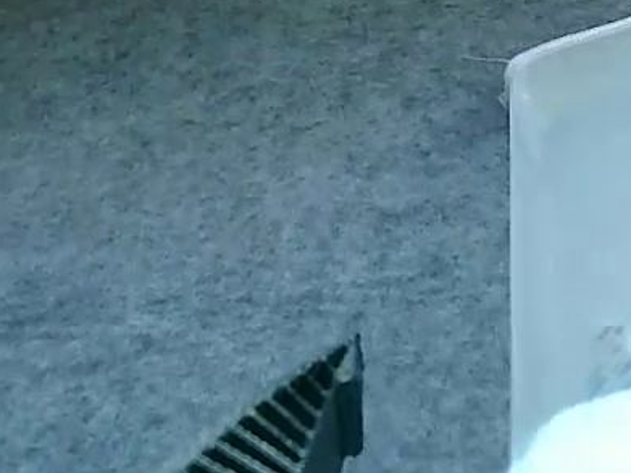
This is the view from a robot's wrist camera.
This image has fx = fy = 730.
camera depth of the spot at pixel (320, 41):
33.6 centimetres
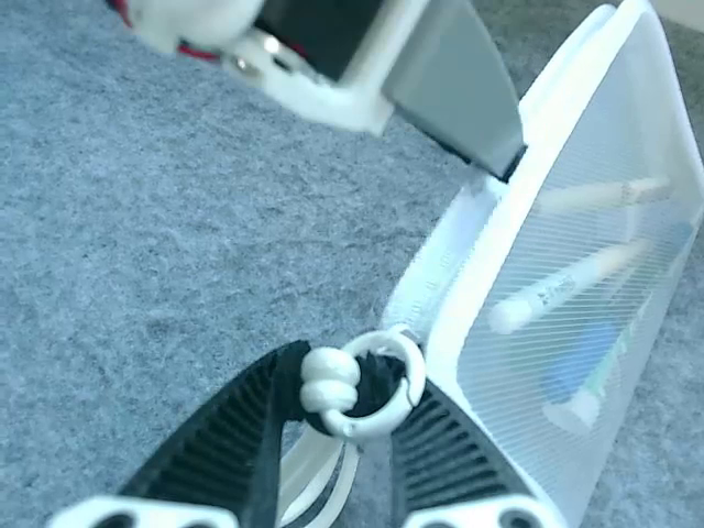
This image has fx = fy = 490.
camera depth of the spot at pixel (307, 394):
10.7 centimetres
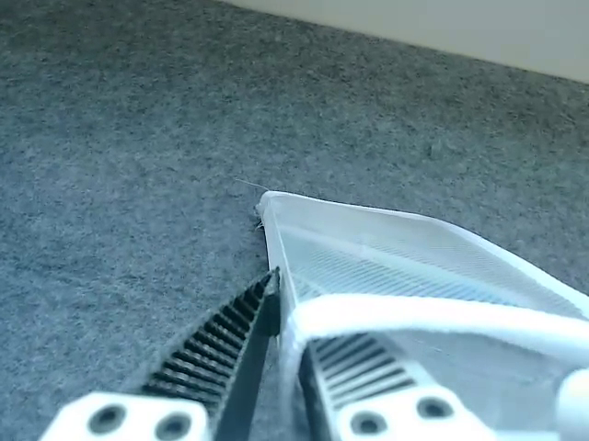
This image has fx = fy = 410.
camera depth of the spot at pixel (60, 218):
29.0 centimetres
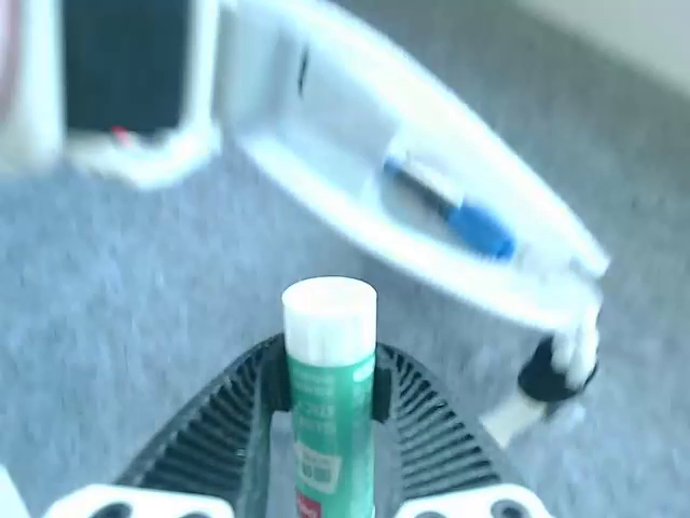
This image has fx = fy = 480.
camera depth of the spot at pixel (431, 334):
25.8 centimetres
